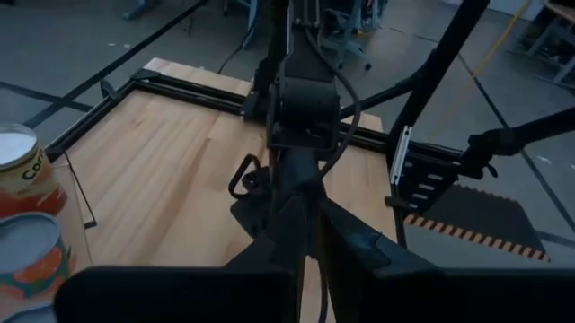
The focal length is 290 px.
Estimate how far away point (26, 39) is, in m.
2.444
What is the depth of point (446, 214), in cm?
198.2
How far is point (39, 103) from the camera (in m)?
1.968
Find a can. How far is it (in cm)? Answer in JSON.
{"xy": [34, 266], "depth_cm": 26.2}
